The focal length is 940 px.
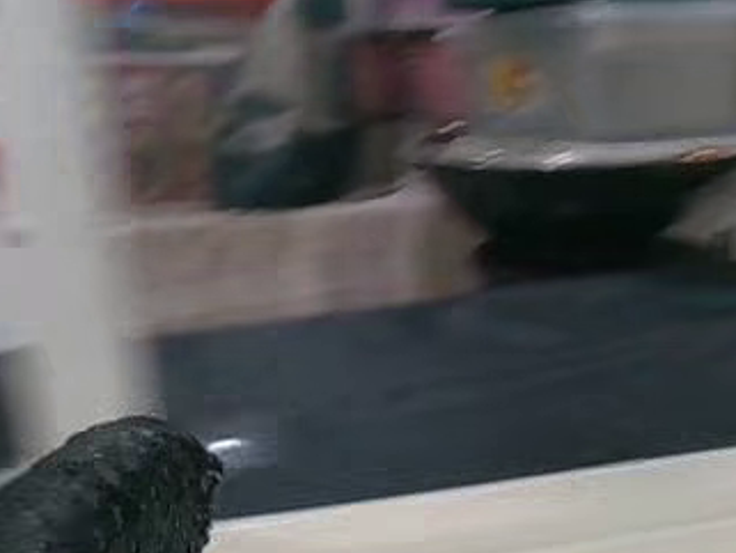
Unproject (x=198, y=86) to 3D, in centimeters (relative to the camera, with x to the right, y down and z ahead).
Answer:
(-19.7, -22.4, 114.6)

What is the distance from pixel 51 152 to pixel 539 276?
681 mm

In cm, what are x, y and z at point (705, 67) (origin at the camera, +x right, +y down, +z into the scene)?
(33.9, -20.8, 92.7)

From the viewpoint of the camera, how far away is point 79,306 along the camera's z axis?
0.31m

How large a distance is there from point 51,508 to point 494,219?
92.2 cm

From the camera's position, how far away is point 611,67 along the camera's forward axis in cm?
88.9

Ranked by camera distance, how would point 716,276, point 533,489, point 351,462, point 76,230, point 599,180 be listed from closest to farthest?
point 76,230, point 533,489, point 351,462, point 716,276, point 599,180

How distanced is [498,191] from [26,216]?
0.69 metres

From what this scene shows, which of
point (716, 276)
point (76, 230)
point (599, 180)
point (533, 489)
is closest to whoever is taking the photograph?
point (76, 230)

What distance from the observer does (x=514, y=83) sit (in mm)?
990

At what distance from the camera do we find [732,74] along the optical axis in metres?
0.94

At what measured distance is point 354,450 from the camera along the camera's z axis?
1.559 feet

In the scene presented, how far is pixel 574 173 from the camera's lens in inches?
35.52

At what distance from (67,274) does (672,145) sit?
0.73m

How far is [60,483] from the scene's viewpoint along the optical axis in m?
0.08

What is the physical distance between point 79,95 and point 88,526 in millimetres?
246

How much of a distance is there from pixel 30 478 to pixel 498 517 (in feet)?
0.95

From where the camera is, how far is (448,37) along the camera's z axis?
3.613 ft

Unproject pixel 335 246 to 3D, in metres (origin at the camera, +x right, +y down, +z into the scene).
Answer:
(-0.036, -0.036, 1.201)

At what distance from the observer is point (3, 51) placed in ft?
0.95

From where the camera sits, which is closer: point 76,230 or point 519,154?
point 76,230

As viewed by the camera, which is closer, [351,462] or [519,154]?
[351,462]
